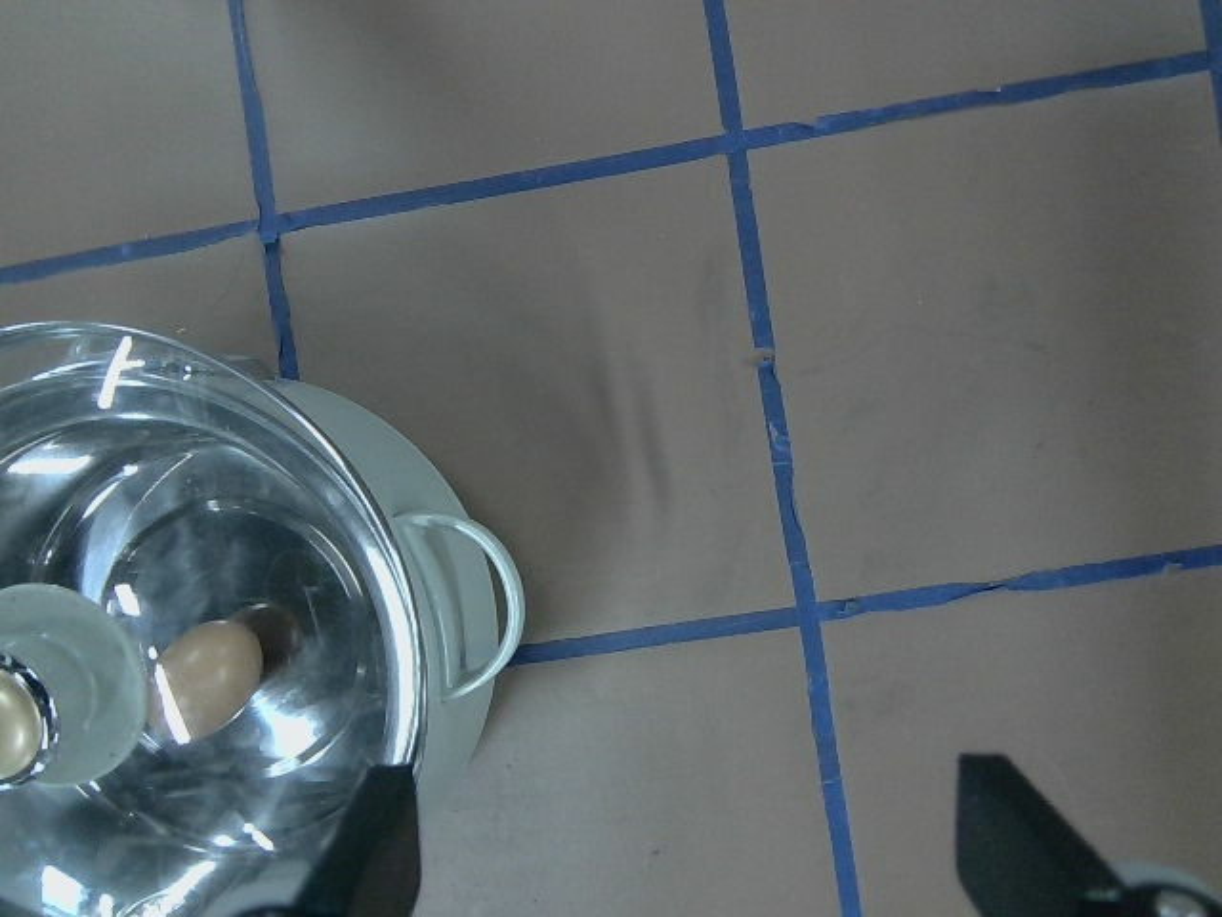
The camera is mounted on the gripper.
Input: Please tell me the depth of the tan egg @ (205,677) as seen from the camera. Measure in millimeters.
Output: 383 millimeters.
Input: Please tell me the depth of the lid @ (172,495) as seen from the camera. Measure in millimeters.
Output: 408 millimeters.
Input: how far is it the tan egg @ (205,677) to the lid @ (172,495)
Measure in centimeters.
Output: 8.5 centimeters.
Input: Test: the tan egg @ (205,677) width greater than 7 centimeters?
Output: No.
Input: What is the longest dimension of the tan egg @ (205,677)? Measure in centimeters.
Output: 6.1 centimeters.
